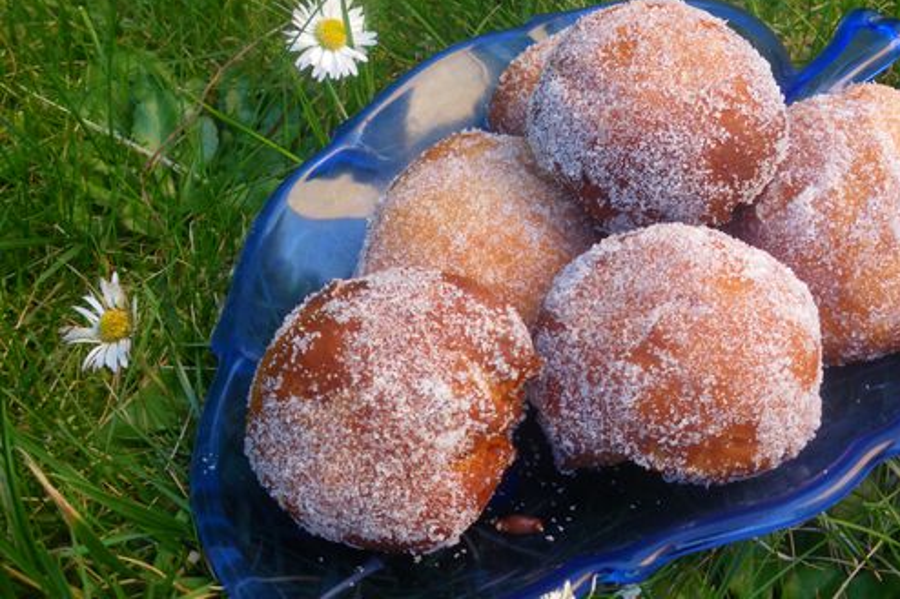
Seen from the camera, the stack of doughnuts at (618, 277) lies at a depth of 375 mm.
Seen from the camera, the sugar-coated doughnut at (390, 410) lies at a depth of 357 mm.
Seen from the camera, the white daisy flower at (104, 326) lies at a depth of 461 mm.
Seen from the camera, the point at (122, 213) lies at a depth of 497 mm.
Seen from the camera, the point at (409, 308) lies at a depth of 367 mm.
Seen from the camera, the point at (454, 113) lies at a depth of 464 mm.
